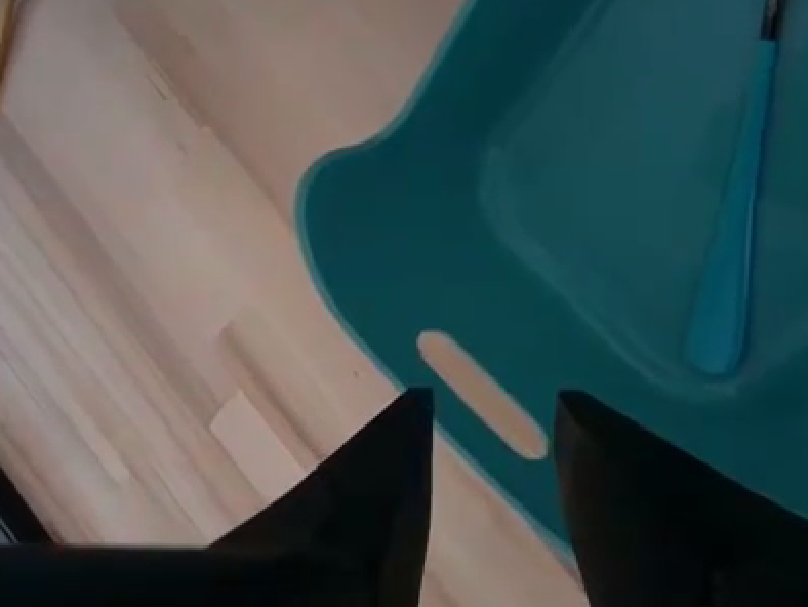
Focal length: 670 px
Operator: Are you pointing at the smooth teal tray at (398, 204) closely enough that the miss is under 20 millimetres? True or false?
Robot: false
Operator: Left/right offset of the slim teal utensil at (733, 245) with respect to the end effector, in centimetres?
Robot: 7.6 to the right
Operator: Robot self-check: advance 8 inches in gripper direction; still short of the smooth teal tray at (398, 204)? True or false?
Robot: false
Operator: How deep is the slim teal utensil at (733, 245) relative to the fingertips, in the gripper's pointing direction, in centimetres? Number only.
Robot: 9.7
